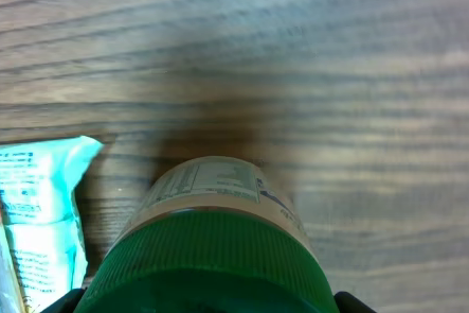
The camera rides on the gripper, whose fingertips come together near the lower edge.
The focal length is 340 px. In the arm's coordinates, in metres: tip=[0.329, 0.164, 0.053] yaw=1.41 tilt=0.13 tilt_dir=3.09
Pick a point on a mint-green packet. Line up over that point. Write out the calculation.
Mint-green packet: at (37, 169)
Going straight down, the gripper lands at: (216, 221)
Gap right in the picture ≈ -0.064 m
Gap up in the picture ≈ 0.029 m
Picture right, in the arm's axes = (cos(yaw), sin(yaw)) = (cos(1.41), sin(1.41)) = (0.160, 0.987)
Picture up, in the arm's axes = (-sin(yaw), cos(yaw)) = (-0.987, 0.160)
Move = gap right * picture right + gap up * picture up = -0.064 * (0.160, 0.987) + 0.029 * (-0.987, 0.160) = (-0.039, -0.059) m
New position = tip + move = (0.329, 0.164) + (-0.039, -0.059) = (0.290, 0.105) m
Length of the move = sqrt((-0.039)^2 + (-0.059)^2) = 0.071 m
Lined up before moving (within 0.02 m)? 0.071 >= 0.02, so no
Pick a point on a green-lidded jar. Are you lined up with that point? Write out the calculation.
Green-lidded jar: at (209, 301)
Going straight down, the gripper lands at: (216, 221)
Gap right in the picture ≈ 0.000 m
Gap up in the picture ≈ 0.021 m, ignoring height (the point only appears below the landing spot because of the viewpoint)
Picture right, in the arm's axes = (cos(yaw), sin(yaw)) = (cos(1.41), sin(1.41)) = (0.160, 0.987)
Picture up, in the arm's axes = (-sin(yaw), cos(yaw)) = (-0.987, 0.160)
Move = gap right * picture right + gap up * picture up = 0.000 * (0.160, 0.987) + 0.021 * (-0.987, 0.160) = (-0.021, 0.003) m
New position = tip + move = (0.329, 0.164) + (-0.021, 0.003) = (0.308, 0.167) m
Length of the move = sqrt((-0.021)^2 + 0.003^2) = 0.021 m
Lined up (within 0.02 m)? 0.021 >= 0.02, so no
